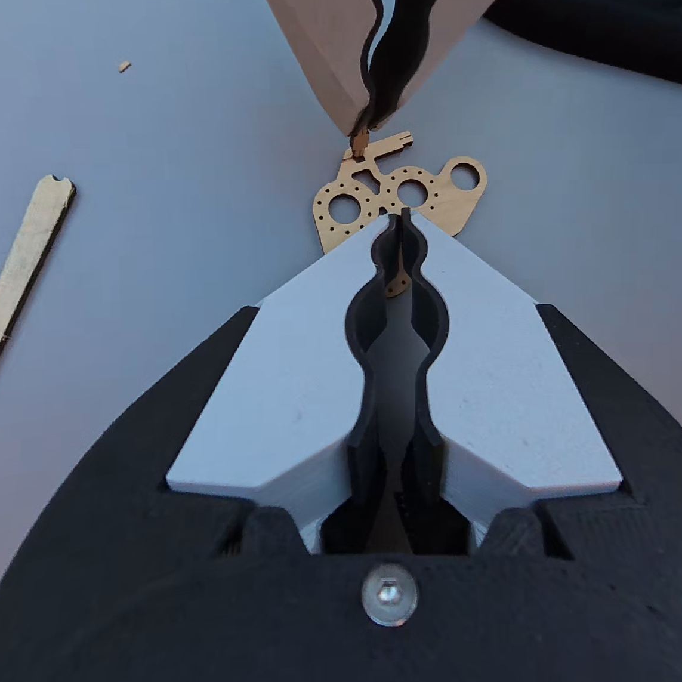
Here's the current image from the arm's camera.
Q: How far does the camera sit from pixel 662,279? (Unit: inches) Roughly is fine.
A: About 6 in.
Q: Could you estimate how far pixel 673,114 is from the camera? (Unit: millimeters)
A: Approximately 164 mm.
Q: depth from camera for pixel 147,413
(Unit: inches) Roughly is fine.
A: 3 in from the camera.
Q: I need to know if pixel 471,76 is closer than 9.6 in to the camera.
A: Yes.
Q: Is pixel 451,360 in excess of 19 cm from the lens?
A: No.
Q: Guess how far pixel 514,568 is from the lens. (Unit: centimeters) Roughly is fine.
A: Maybe 5 cm.
